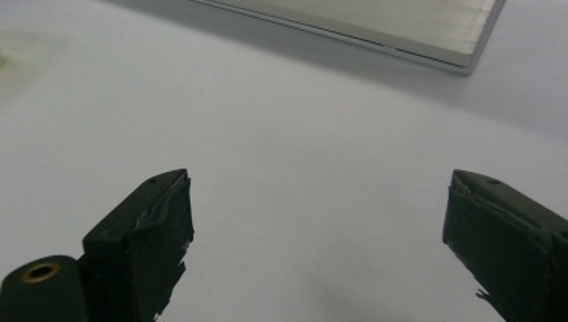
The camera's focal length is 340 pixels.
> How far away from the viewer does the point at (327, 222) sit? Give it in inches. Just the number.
6.7
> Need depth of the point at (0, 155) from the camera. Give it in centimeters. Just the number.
20.8
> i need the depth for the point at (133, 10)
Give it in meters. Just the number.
0.323
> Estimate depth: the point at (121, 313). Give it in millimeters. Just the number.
67
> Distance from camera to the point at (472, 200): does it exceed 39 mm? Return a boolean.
true
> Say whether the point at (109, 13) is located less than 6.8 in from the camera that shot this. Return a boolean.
false
